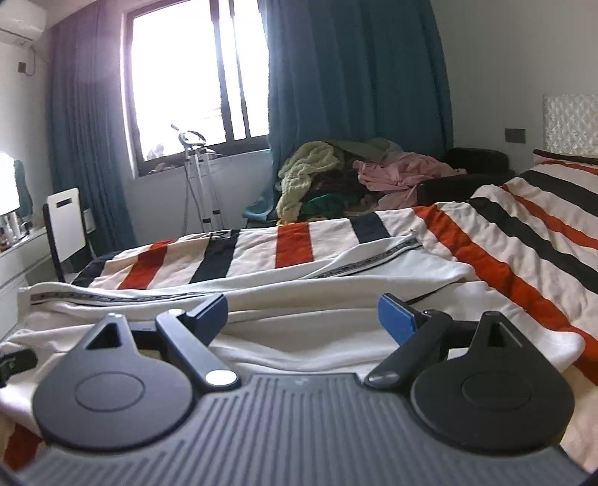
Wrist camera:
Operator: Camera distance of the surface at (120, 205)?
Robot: The depth is 180.5 cm.
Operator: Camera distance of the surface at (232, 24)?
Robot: The depth is 165.0 cm.
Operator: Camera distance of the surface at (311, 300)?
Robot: The depth is 41.4 cm.
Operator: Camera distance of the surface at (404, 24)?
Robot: The depth is 159.2 cm.
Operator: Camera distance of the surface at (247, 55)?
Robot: The depth is 174.6 cm.
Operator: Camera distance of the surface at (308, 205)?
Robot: The depth is 145.0 cm.
